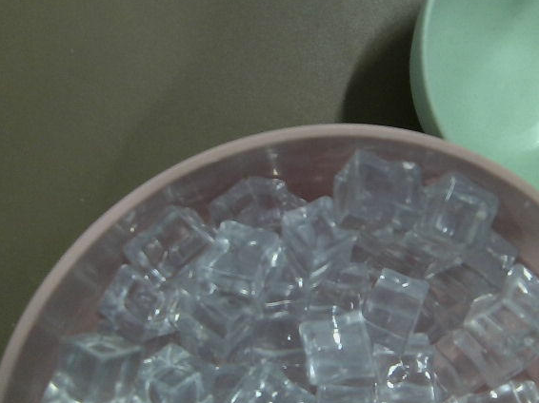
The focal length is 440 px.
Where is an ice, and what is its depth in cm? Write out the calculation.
Location: (89, 389)
Edge pixels: (56, 369), (131, 395)
Span in the image = sqrt((131 - 56)**2 + (395 - 369)**2) = 79 px
Actual span ~ 2.6 cm
Distance = focal length * actual span / span in the image = 440 * 2.6 / 79 = 14.5 cm
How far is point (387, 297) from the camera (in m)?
0.167
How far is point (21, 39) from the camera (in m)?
0.204
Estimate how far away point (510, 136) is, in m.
0.226
